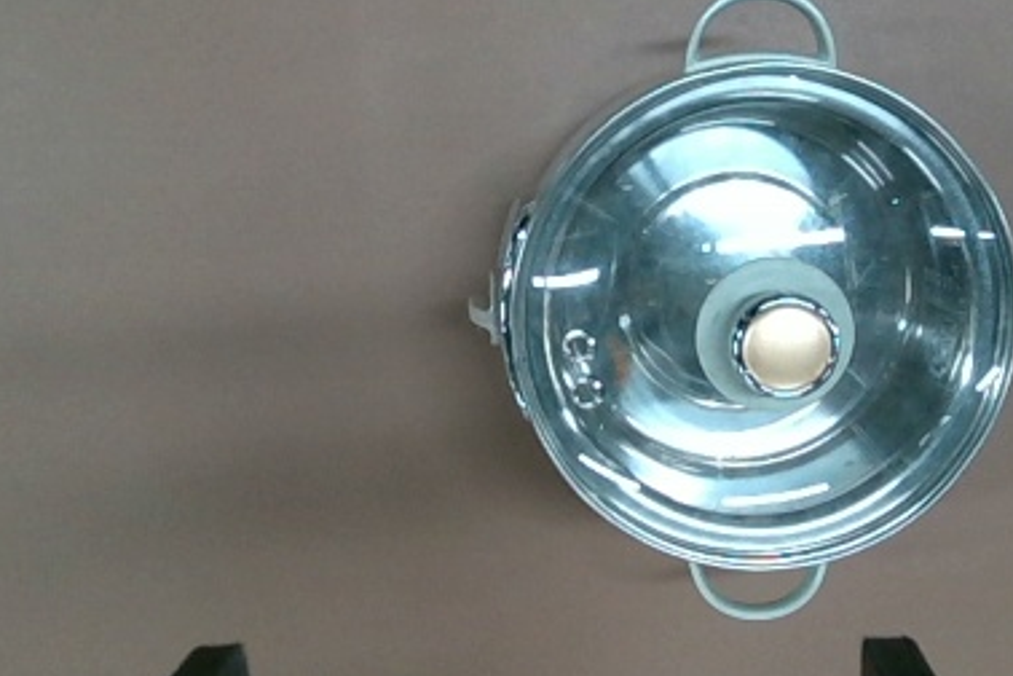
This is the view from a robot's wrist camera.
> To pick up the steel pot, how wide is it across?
The width of the steel pot is 9.5 inches.
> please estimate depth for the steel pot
From the viewpoint of this photo, the steel pot is 17.3 inches away.
